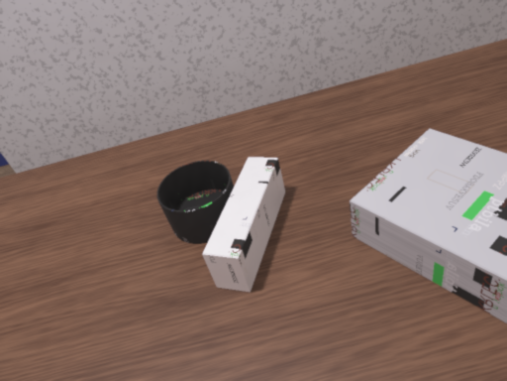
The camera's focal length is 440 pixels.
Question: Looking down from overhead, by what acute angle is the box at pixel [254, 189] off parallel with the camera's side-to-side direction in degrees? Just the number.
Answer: 73

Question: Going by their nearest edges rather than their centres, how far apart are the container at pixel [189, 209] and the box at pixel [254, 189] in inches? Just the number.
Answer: 0.2

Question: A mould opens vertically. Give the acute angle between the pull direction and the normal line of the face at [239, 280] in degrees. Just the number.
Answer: 90

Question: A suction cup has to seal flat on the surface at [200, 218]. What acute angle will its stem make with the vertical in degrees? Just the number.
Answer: 89

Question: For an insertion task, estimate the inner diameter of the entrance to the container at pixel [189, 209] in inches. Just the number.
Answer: 2.3

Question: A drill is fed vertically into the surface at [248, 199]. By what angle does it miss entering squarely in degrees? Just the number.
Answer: 0

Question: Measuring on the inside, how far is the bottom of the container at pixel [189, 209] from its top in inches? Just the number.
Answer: 1.3

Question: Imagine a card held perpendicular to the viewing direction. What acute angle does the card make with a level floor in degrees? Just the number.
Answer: 49

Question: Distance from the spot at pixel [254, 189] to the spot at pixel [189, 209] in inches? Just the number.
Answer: 3.1

